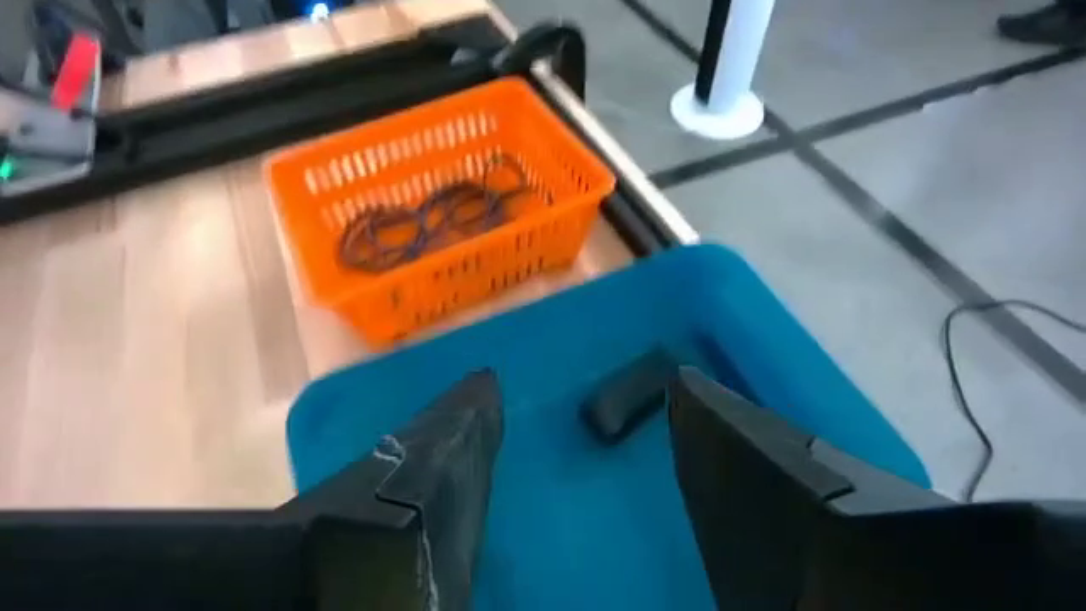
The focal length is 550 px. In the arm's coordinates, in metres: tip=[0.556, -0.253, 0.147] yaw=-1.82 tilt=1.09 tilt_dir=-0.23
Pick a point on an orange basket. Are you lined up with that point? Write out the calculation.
Orange basket: pixel (443, 213)
Where the gripper would land, going straight down: (580, 586)
Error right in the picture ≈ -0.075 m
Error up in the picture ≈ 0.201 m
Picture right, in the arm's axes = (cos(yaw), sin(yaw)) = (cos(-1.82), sin(-1.82)) = (-0.247, -0.969)
Picture up, in the arm's axes = (-sin(yaw), cos(yaw)) = (0.969, -0.247)
Move = error right · picture right + error up · picture up = -0.075 · (-0.247, -0.969) + 0.201 · (0.969, -0.247) = (0.213, 0.023) m
Goal = tip + move = (0.556, -0.253) + (0.213, 0.023) = (0.769, -0.230) m
Distance to move = √(0.213² + 0.023²) = 0.214 m
Lined up (within 0.02 m)? 0.214 ≥ 0.02, so no
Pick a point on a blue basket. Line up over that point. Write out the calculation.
Blue basket: pixel (764, 391)
Where the gripper would land, going straight down: (580, 586)
Error right in the picture ≈ 0.080 m
Error up in the picture ≈ 0.069 m
Picture right, in the arm's axes = (cos(yaw), sin(yaw)) = (cos(-1.82), sin(-1.82)) = (-0.247, -0.969)
Picture up, in the arm's axes = (-sin(yaw), cos(yaw)) = (0.969, -0.247)
Move = error right · picture right + error up · picture up = 0.080 · (-0.247, -0.969) + 0.069 · (0.969, -0.247) = (0.047, -0.095) m
Goal = tip + move = (0.556, -0.253) + (0.047, -0.095) = (0.603, -0.348) m
Distance to move = √(0.047² + (-0.095)²) = 0.106 m
Already lined up (within 0.02 m)? 0.106 ≥ 0.02, so no
